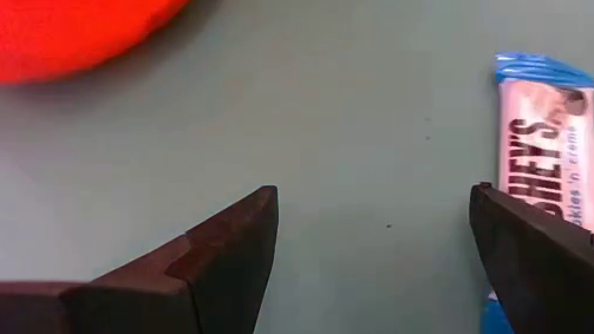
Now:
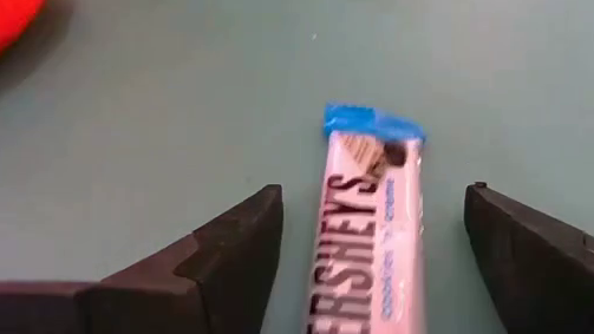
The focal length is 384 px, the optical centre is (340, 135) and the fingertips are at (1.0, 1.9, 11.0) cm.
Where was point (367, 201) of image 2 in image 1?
[551, 145]
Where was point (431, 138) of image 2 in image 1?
out of view
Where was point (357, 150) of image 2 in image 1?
[535, 98]
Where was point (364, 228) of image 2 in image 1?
[550, 169]
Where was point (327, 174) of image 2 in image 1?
[506, 118]
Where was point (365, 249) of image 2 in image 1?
[553, 188]
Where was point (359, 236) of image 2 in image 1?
[546, 176]
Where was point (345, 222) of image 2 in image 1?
[532, 163]
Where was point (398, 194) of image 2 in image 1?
[578, 142]
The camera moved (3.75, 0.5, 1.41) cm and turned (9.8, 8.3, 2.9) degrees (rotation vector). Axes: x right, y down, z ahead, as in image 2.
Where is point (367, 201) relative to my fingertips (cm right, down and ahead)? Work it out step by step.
Match in image 1: (551, 145)
Lens distortion: small
Corrected for the turn = (551, 145) rotated by (-9.8, -8.3, -2.9) degrees = (488, 200)
Shift in x = 488 - 367 = 121 px
Pixels from centre = 488 - 340 = 148 px
Depth = (focal length * move right - pixels from centre * move ahead) / shift = (384 * 3.75 - 148 * 1.41) / 121 = (1440 - 208.68) / 121 = 1231.32 / 121 = 10.2 cm
Right of the camera = (x - centre x) * depth / focal length = (367 - 340) * 10.2 / 384 = 0.7 cm
Down from the camera = (y - centre y) * depth / focal length = (201 - 135) * 10.2 / 384 = 1.8 cm
From the fingertips = (right, down, depth) - fingertips = (0.7, 1.8, 10.2) - (1.0, 1.9, 11.0) = (-0.3, -0.1, -0.8) cm
Would the fingertips close on that exact spot? yes
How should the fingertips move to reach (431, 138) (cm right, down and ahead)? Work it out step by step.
Match in image 1: out of view, so can't triangulate
Depth ~ 13.5 cm
Right of the camera = (x - centre x) * depth / focal length = (431 - 340) * 13.5 / 384 = 3.2 cm
Down from the camera = (y - centre y) * depth / focal length = (138 - 135) * 13.5 / 384 = 0.1 cm
From the fingertips = (right, down, depth) - fingertips = (3.2, 0.1, 13.5) - (1.0, 1.9, 11.0) = (2.2, -1.8, 2.5) cm
Would the fingertips close on that exact spot? no
